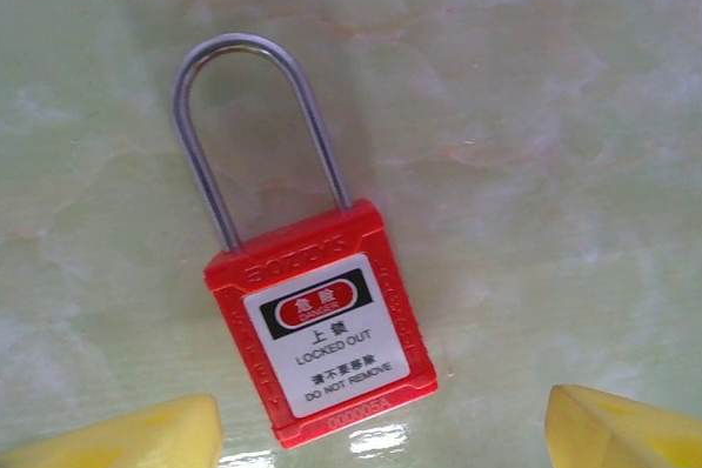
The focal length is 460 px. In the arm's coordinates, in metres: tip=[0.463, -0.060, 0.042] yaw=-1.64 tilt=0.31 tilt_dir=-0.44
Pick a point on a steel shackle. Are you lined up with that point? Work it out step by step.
Steel shackle: pixel (215, 46)
Where the gripper would land: (378, 391)
Error right in the picture ≈ -0.032 m
Error up in the picture ≈ 0.077 m
Picture right, in the arm's axes = (cos(yaw), sin(yaw)) = (cos(-1.64), sin(-1.64)) = (-0.069, -0.998)
Picture up, in the arm's axes = (-sin(yaw), cos(yaw)) = (0.998, -0.069)
Move = error right × picture right + error up × picture up = -0.032 × (-0.069, -0.998) + 0.077 × (0.998, -0.069) = (0.079, 0.027) m
New position = tip + move = (0.463, -0.060) + (0.079, 0.027) = (0.542, -0.033) m
Distance to move = √(0.079² + 0.027²) = 0.083 m
Lined up (within 0.02 m)? 0.083 ≥ 0.02, so no
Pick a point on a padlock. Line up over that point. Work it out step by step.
Padlock: pixel (309, 295)
Where the gripper would land: (378, 391)
Error right in the picture ≈ -0.014 m
Error up in the picture ≈ 0.023 m
Picture right, in the arm's axes = (cos(yaw), sin(yaw)) = (cos(-1.64), sin(-1.64)) = (-0.069, -0.998)
Picture up, in the arm's axes = (-sin(yaw), cos(yaw)) = (0.998, -0.069)
Move = error right × picture right + error up × picture up = -0.014 × (-0.069, -0.998) + 0.023 × (0.998, -0.069) = (0.024, 0.012) m
New position = tip + move = (0.463, -0.060) + (0.024, 0.012) = (0.487, -0.048) m
Distance to move = √(0.024² + 0.012²) = 0.027 m
Lined up already (within 0.02 m)? 0.027 ≥ 0.02, so no
